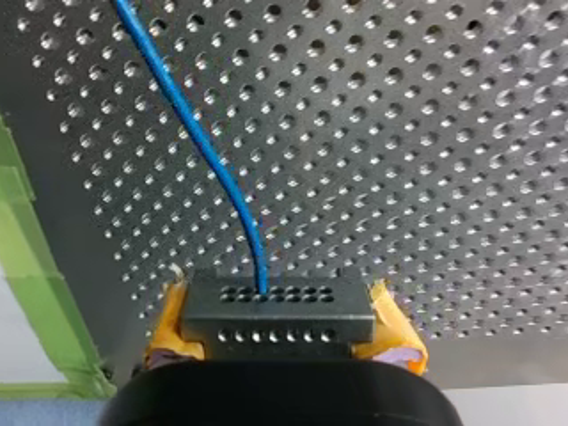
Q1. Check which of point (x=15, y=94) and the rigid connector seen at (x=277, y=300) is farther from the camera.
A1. That's point (x=15, y=94).

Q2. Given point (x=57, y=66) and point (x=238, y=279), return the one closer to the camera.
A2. Closer: point (x=238, y=279)

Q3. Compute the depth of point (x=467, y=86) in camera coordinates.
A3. Depth: 11.7 in.

